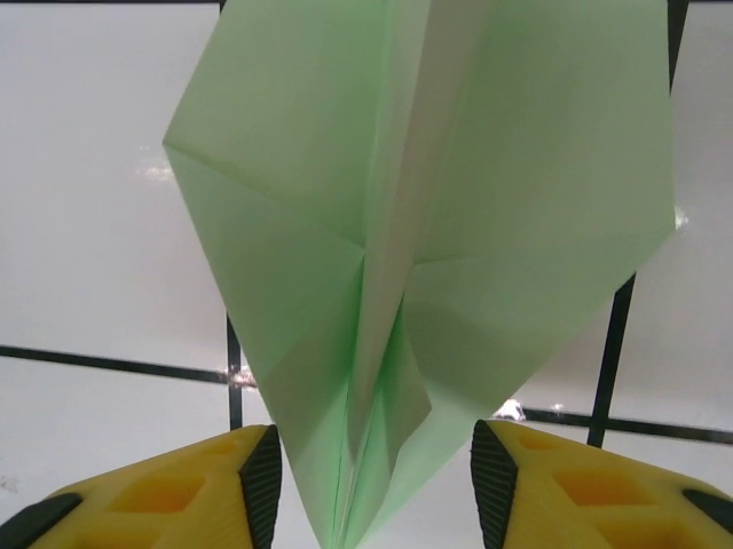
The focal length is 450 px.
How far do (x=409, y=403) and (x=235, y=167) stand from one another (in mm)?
60

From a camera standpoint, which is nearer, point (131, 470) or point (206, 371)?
point (131, 470)

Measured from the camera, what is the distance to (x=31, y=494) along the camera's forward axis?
154 millimetres

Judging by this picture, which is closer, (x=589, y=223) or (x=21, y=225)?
(x=589, y=223)

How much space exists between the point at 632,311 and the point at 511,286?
36mm

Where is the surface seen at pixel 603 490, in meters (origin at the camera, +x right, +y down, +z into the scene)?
(0.037, 0.033, 0.069)

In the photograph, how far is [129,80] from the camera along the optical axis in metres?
0.12

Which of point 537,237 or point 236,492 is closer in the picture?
point 236,492

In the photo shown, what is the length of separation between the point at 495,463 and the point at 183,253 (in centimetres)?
9.5

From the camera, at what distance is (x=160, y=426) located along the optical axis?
0.457 ft

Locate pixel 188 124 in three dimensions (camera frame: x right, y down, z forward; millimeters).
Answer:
(-36, -32, 92)

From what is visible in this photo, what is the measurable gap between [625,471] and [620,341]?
53 millimetres

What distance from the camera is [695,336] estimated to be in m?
0.11

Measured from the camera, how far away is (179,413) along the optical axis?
13.7 centimetres

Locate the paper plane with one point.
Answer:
(424, 206)

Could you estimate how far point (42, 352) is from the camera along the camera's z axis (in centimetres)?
14.0

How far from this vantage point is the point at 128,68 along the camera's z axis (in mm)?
115

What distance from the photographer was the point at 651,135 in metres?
0.10
